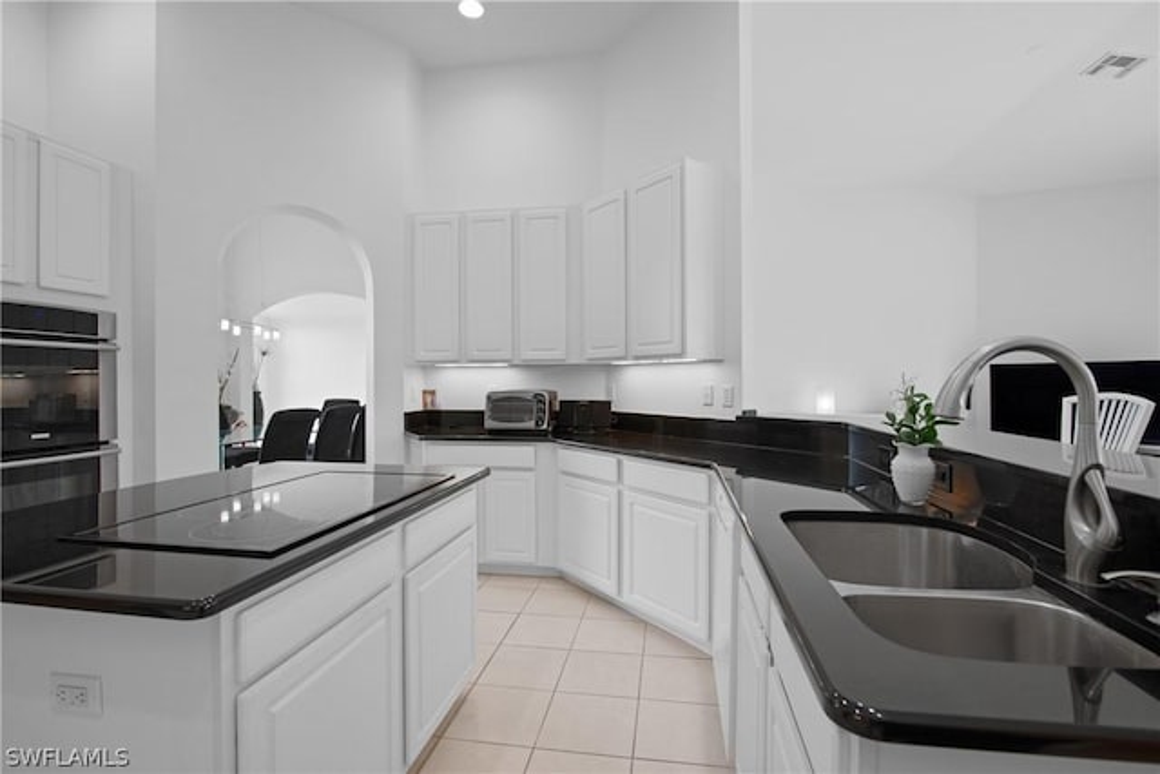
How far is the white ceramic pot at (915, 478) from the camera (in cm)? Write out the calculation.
Opposite edges: (913, 445), (913, 506)
True size: about 16.2 cm
Size in the image = 506 - 445 = 61 px
Focal length: about 600 px
Depth = focal length * true size / size in the image = 600 * 16.2 / 61 = 159.3 cm
